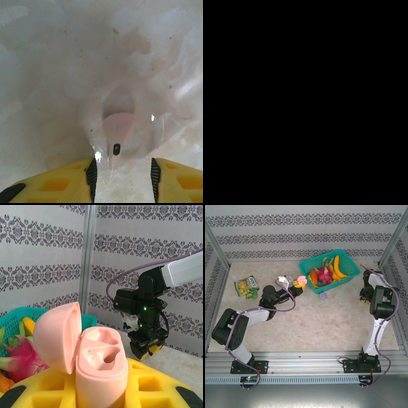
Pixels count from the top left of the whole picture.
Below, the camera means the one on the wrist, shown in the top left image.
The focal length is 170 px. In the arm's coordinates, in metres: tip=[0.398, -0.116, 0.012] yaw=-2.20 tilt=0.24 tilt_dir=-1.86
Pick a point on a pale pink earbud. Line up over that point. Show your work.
Pale pink earbud: pixel (117, 131)
Going straight down, the gripper lands at: (122, 160)
Error right in the picture ≈ -0.003 m
Error up in the picture ≈ 0.020 m
Picture right, in the arm's axes = (cos(yaw), sin(yaw)) = (cos(-2.20), sin(-2.20)) = (-0.589, -0.808)
Picture up, in the arm's axes = (-sin(yaw), cos(yaw)) = (0.808, -0.589)
Move = error right × picture right + error up × picture up = -0.003 × (-0.589, -0.808) + 0.020 × (0.808, -0.589) = (0.018, -0.009) m
Goal = tip + move = (0.398, -0.116) + (0.018, -0.009) = (0.416, -0.125) m
Distance to move = √(0.018² + (-0.009)²) = 0.02012 m
Lined up before moving (within 0.02 m)? 0.02012 ≥ 0.02, so no
